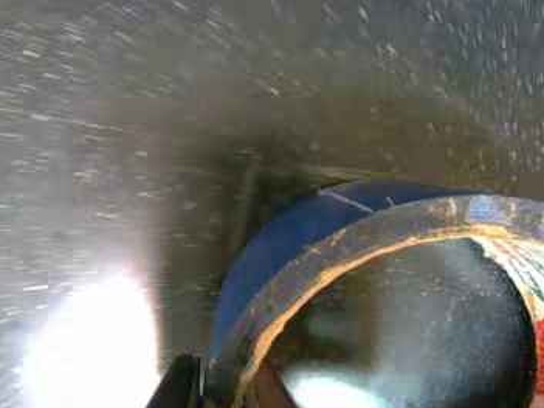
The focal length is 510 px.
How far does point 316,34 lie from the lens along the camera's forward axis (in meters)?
0.131

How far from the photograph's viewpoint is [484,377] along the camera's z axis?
0.125 m

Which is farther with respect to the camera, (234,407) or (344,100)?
(344,100)

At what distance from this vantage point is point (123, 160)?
13.1cm

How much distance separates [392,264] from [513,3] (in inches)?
2.81

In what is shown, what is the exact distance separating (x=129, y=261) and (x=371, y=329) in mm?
63

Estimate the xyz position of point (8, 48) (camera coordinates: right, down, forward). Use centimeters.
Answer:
(-7.0, -4.2, 12.9)

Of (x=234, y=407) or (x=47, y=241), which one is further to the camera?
(x=47, y=241)

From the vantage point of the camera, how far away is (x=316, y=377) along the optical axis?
0.123m

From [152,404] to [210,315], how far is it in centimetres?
5.4

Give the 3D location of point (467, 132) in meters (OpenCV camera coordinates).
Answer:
(0.048, -0.018, 0.133)

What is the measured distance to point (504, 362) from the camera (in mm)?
125

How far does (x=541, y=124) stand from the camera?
13.3cm

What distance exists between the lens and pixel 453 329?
0.408 ft

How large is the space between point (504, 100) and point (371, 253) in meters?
0.080

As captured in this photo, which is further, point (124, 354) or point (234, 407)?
point (124, 354)

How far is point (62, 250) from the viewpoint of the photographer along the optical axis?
0.430 feet
